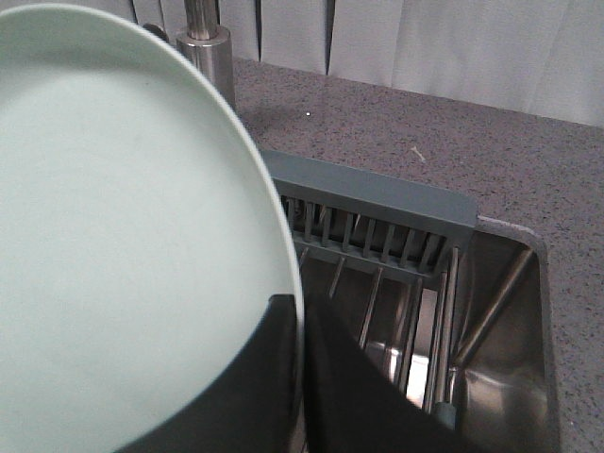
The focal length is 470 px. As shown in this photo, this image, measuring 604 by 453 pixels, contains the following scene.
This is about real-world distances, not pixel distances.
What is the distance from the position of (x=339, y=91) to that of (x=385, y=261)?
0.669ft

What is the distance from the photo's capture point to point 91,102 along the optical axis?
15.7 centimetres

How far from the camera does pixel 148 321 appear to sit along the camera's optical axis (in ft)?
0.493

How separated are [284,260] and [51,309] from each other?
3.53 inches

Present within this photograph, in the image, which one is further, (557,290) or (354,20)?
(354,20)

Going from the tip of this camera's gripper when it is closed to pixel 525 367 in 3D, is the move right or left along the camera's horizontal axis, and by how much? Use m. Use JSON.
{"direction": "right", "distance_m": 0.148}

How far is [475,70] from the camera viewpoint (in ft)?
1.560

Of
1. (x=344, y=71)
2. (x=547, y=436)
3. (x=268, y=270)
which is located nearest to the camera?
(x=268, y=270)

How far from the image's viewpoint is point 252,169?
131mm

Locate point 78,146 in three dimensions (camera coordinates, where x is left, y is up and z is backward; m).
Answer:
(0.075, 0.022, -0.159)

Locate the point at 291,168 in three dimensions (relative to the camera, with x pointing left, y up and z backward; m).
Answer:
(0.008, 0.037, -0.403)

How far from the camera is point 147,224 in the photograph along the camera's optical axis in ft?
0.497

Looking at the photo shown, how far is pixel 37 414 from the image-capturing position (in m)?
0.155

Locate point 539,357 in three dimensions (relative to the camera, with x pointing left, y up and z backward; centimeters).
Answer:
(-15.0, -9.2, -29.6)

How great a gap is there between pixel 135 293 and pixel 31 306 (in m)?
0.041

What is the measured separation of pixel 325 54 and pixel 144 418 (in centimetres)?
44.6

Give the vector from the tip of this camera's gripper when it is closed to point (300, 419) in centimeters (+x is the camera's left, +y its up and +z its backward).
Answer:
(0.0, -2.4, 0.0)

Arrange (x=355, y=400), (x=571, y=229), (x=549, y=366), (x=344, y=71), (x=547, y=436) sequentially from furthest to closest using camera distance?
(x=344, y=71) > (x=571, y=229) > (x=549, y=366) > (x=547, y=436) > (x=355, y=400)

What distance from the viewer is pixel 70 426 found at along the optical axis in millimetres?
153

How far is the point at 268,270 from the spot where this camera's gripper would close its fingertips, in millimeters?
21

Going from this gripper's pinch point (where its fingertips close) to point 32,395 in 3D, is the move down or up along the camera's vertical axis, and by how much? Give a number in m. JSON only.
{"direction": "down", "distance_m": 0.032}

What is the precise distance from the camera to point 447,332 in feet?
1.054

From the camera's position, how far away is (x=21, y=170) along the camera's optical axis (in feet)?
0.543

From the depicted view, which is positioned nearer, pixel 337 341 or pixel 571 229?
pixel 337 341

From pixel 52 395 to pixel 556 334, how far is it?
281 millimetres

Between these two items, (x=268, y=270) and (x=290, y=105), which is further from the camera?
(x=290, y=105)

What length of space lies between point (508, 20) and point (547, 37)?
0.039 metres
